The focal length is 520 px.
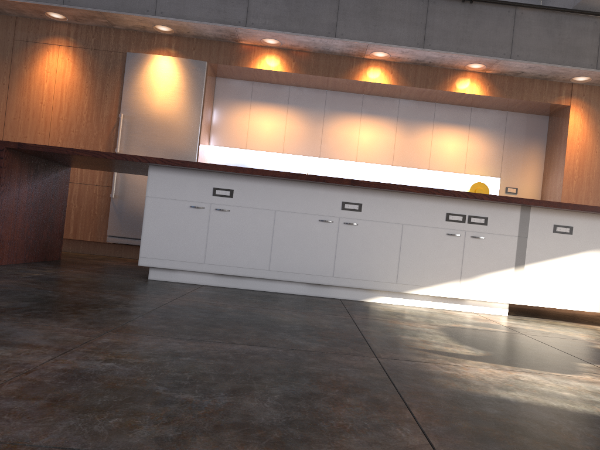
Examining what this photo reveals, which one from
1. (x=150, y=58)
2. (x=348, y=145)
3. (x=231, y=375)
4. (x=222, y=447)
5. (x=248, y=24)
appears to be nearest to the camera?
(x=222, y=447)

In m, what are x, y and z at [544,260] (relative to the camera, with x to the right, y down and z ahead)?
(1.82, 0.20, 4.24)

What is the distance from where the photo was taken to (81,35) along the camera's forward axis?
20.3ft

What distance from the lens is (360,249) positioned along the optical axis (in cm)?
418

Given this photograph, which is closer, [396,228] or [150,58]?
[396,228]

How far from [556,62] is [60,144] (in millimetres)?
5850

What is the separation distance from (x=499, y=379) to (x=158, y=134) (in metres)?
5.21

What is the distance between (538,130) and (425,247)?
3.75 m

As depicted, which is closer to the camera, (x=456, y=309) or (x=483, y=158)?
(x=456, y=309)

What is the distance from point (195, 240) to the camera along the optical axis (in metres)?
4.13

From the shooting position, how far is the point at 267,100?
22.3ft

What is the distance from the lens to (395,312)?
375cm

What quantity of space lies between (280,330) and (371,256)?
1.78 metres

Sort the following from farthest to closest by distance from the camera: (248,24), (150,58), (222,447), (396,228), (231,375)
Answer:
(150,58), (248,24), (396,228), (231,375), (222,447)

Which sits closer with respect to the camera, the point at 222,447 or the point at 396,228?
the point at 222,447

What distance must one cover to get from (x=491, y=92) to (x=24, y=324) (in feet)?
19.0

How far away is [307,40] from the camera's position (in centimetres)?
592

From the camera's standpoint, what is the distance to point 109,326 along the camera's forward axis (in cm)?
221

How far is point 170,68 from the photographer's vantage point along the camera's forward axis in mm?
6152

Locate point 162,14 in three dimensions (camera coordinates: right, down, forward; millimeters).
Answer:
(-1764, -2446, 5732)

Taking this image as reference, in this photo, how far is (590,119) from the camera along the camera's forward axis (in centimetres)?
641

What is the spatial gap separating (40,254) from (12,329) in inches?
120

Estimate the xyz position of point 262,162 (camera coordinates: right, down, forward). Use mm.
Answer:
(-813, -1000, 7039)
